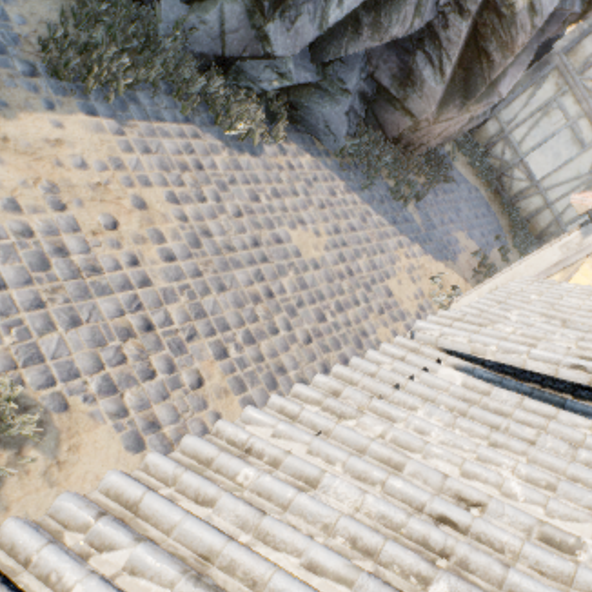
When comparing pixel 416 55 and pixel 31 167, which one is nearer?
pixel 31 167

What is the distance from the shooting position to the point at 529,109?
15.4 metres

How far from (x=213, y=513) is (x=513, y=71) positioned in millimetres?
12430

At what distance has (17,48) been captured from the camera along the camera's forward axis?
7.20m

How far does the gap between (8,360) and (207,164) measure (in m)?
4.16

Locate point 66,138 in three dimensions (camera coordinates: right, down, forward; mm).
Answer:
(-2541, -1713, 6972)

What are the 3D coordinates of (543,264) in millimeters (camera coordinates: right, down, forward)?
(4220, -507, 9630)

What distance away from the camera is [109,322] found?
6083mm

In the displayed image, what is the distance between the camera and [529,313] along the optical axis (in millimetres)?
4763

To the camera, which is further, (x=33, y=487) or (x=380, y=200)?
(x=380, y=200)

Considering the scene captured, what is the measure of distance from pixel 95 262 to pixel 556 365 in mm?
4787

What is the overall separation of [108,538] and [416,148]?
40.6ft

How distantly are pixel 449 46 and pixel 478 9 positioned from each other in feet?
2.38

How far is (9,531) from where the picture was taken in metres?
1.83

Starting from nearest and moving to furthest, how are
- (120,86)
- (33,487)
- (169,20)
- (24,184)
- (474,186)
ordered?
1. (33,487)
2. (24,184)
3. (120,86)
4. (169,20)
5. (474,186)

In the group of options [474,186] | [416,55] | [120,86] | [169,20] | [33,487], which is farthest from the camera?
[474,186]

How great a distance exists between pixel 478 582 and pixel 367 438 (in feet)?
2.79

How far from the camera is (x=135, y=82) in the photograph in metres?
8.15

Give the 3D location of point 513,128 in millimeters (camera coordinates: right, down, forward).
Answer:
(5877, -4432, 15707)

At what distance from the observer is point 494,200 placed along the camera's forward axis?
621 inches

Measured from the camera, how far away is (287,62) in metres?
9.62

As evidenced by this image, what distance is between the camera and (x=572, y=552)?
2.05 metres

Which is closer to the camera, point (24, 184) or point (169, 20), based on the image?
point (24, 184)
